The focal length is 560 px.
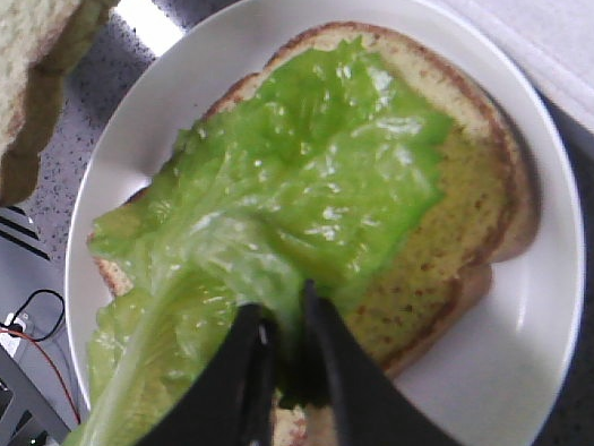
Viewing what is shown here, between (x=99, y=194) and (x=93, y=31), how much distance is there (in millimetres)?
80

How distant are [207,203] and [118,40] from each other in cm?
14.4

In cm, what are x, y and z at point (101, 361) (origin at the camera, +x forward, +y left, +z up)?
(15.5, 5.4, -3.8)

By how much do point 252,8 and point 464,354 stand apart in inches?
5.37

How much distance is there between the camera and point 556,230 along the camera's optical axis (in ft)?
0.482

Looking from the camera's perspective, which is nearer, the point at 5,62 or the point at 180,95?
the point at 5,62

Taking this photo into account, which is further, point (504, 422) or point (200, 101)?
point (200, 101)

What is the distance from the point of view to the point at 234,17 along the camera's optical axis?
203mm

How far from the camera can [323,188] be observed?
136mm

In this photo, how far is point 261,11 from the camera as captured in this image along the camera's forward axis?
19.9cm

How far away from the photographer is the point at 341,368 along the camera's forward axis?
0.284 feet

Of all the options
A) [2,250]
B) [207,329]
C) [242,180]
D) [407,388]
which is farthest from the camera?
[2,250]

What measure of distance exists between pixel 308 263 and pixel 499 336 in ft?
0.225

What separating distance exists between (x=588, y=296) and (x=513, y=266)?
0.021 metres

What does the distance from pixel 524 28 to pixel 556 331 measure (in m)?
0.090

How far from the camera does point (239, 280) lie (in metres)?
0.124

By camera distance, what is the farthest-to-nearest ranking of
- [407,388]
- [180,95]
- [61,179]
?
1. [61,179]
2. [180,95]
3. [407,388]

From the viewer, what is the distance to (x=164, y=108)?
0.220m

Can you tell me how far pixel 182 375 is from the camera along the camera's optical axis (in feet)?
0.412

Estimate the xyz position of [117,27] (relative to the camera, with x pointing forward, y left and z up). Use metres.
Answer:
(0.257, 0.085, 0.092)

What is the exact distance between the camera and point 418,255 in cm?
14.6

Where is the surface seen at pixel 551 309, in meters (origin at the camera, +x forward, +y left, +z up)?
(0.147, -0.065, -0.022)

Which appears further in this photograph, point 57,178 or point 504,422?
point 57,178
